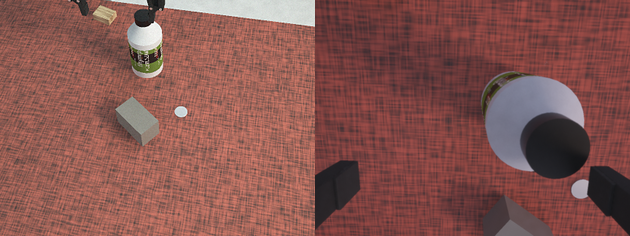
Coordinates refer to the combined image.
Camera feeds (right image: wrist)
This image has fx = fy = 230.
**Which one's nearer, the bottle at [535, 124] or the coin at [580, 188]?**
bottle

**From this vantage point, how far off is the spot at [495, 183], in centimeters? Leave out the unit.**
26.0

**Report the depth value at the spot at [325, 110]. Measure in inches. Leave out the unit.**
9.5

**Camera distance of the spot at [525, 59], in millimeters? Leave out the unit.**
229

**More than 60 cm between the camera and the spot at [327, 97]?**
No

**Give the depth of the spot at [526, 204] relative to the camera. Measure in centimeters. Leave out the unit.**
26.6

